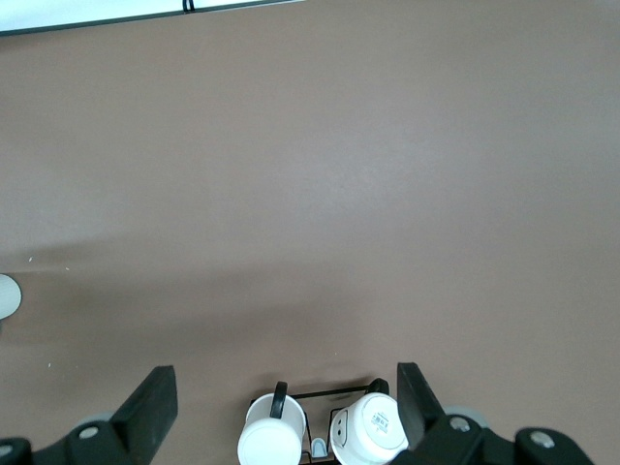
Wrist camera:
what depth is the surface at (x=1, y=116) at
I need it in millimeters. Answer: Roughly 619mm from the viewpoint.
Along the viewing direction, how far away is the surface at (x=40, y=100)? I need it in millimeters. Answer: It's about 618mm away.
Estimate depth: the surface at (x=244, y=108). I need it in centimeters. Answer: Somewhere near 62.3cm.
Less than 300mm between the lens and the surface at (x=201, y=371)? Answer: No.
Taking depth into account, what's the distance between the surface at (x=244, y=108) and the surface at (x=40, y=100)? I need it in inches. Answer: My estimate is 13.4in.
